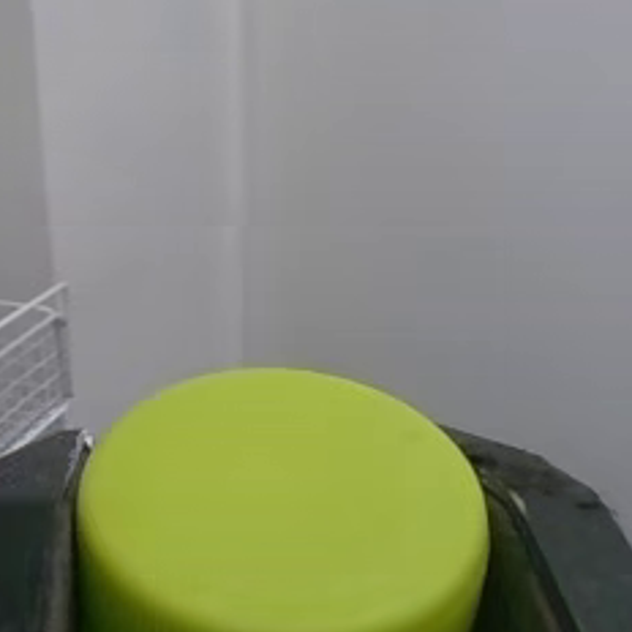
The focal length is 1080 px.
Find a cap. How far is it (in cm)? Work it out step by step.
Location: (279, 521)
Endpoints: (80, 593), (478, 593)
Size in pixels = 478 - 80 = 398 px
Actual size ~ 2.8 cm
Depth = focal length * actual size / size in pixels = 1080 * 2.8 / 398 = 7.6 cm
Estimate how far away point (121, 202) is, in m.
0.92
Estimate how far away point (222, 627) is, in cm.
7.0
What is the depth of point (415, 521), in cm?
7.7
